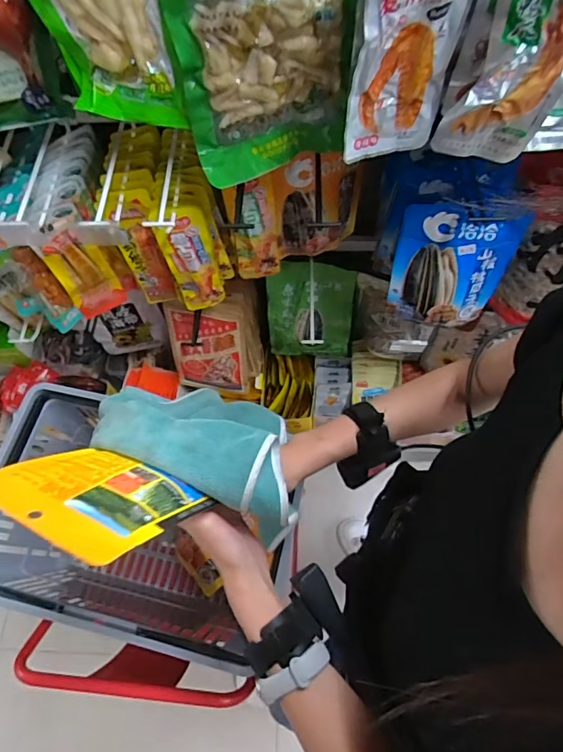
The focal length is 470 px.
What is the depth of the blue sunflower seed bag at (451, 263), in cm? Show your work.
Endpoints: (401, 223), (532, 223)
Actual size ≈ 18.1 cm
Size in the image = 532 − 401 = 131 px
Distance from the camera = focal length × actual size / size in the image = 470 × 18.1 / 131 = 64.9 cm
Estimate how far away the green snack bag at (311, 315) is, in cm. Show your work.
Endpoints: (311, 261), (311, 355)
Actual size ≈ 19.9 cm
Size in the image = 355 − 261 = 94 px
Distance from the camera = focal length × actual size / size in the image = 470 × 19.9 / 94 = 99.5 cm
